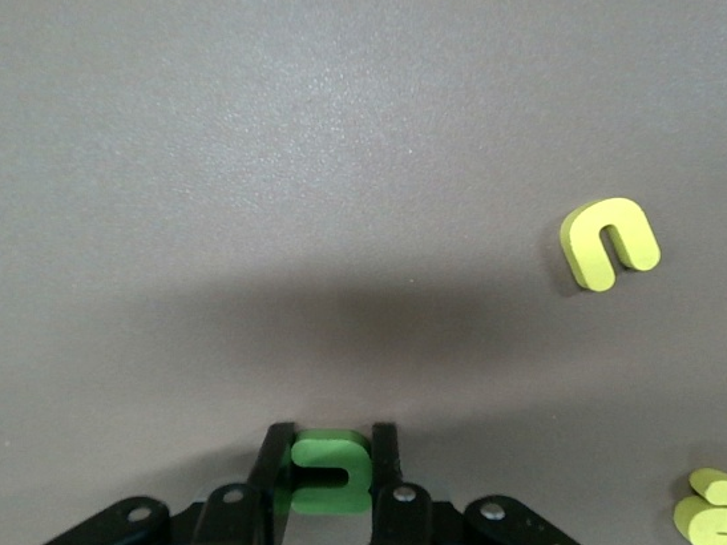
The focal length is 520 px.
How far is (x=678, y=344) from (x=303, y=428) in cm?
11.8

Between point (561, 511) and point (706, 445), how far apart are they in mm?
50

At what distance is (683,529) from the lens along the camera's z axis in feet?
0.52

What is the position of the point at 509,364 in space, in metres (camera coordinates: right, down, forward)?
(0.044, 0.028, 0.157)

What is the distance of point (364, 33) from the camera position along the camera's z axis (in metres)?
0.14

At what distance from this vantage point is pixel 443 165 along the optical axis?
0.15 metres

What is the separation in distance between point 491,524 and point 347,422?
6.0 cm

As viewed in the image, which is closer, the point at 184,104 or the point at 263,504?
the point at 263,504

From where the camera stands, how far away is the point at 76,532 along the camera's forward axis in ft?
0.34

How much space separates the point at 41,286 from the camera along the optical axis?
5.89 inches

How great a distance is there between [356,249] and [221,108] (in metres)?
0.06

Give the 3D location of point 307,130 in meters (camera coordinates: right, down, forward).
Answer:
(-0.016, -0.041, 0.147)

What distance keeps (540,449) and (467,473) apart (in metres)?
0.02

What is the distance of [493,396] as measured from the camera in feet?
0.52

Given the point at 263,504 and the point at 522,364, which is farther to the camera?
the point at 522,364

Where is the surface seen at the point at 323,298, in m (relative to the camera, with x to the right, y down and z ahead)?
(-0.012, 0.008, 0.153)

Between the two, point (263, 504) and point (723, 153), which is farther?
point (723, 153)

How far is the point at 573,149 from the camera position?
5.91 inches

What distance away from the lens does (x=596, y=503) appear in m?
0.16

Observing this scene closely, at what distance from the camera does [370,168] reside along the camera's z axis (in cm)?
14.9

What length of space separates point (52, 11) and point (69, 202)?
2.11 inches
